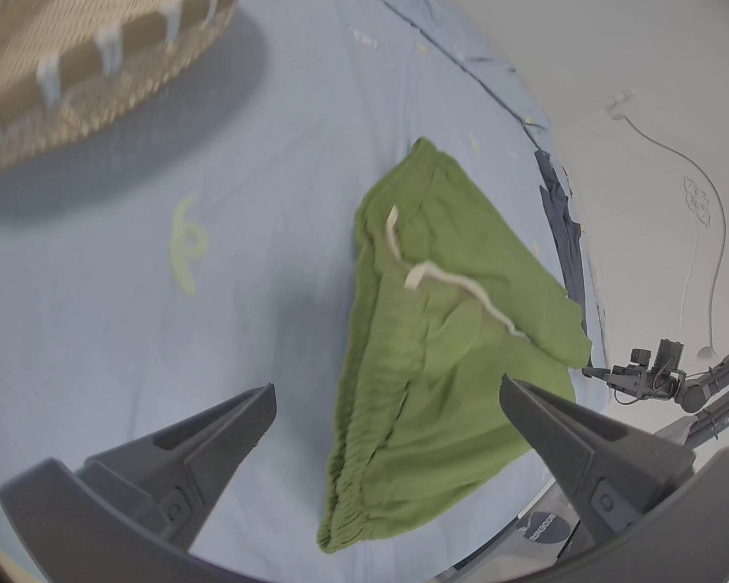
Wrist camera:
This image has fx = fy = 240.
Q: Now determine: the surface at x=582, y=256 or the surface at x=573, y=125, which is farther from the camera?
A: The surface at x=573, y=125.
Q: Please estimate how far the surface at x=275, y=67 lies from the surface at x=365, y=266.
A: About 197 mm.
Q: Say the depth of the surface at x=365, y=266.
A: About 132 mm.
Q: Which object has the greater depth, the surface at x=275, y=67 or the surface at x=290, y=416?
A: The surface at x=275, y=67.
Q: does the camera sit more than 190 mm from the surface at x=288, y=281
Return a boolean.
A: False
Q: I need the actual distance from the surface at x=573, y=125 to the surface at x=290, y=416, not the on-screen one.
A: About 1681 mm.
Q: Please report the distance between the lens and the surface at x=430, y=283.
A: About 134 mm.
